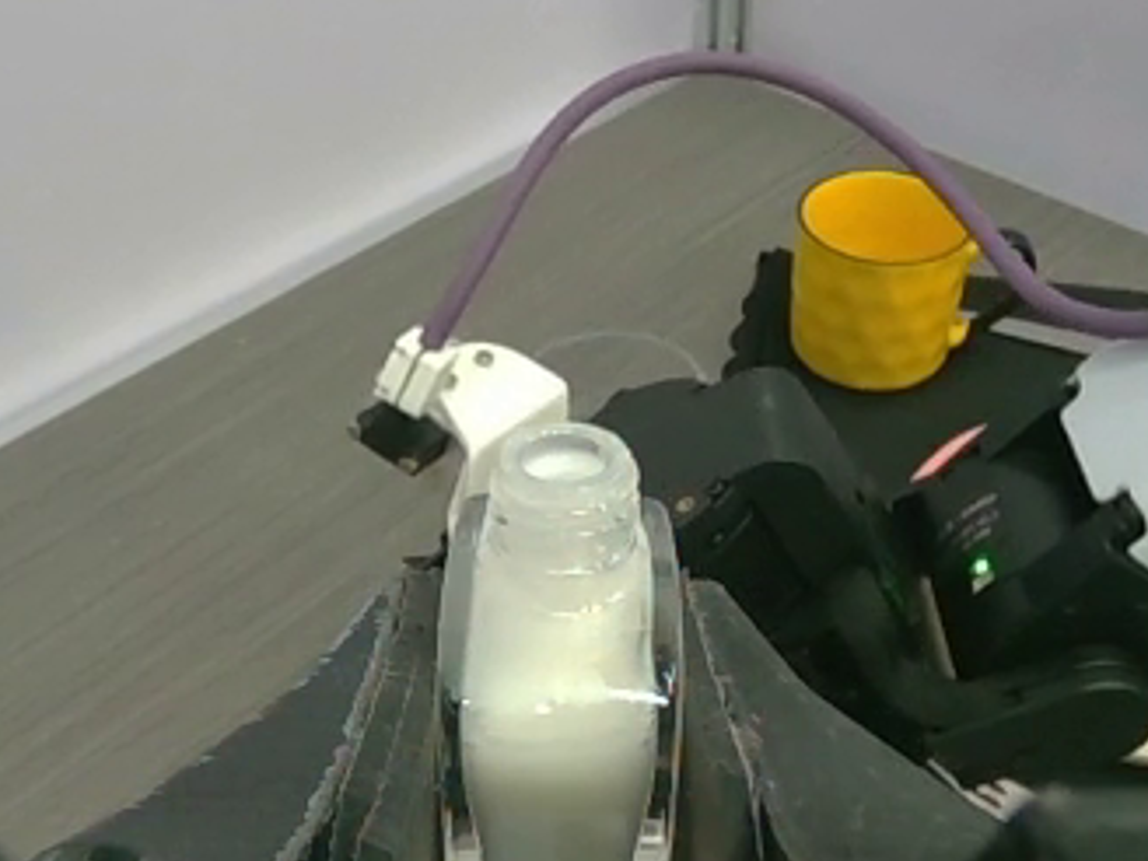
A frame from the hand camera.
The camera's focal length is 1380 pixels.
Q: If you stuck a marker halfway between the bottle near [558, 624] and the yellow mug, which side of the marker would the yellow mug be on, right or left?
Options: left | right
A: right
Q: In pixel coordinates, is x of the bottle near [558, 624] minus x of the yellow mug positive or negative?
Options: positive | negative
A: negative
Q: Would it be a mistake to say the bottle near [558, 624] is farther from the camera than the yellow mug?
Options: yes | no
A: yes
